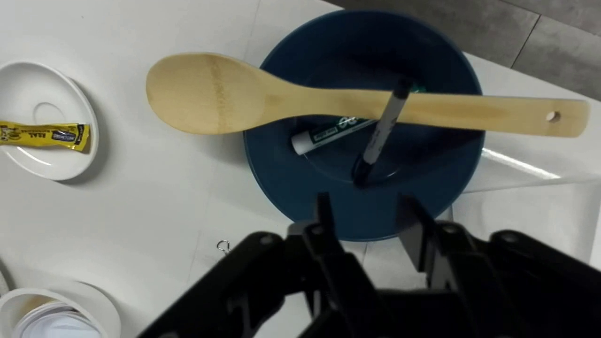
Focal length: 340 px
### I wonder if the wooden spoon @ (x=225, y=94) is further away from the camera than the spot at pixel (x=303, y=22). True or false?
false

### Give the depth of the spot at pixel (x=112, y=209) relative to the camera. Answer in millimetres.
approximately 390 millimeters

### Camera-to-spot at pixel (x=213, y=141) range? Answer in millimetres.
approximately 343 millimeters

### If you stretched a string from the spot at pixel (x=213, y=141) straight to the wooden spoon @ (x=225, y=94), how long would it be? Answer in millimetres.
approximately 104 millimeters

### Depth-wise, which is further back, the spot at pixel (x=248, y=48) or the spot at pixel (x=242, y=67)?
the spot at pixel (x=248, y=48)

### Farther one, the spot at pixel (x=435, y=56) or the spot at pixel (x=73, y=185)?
the spot at pixel (x=73, y=185)

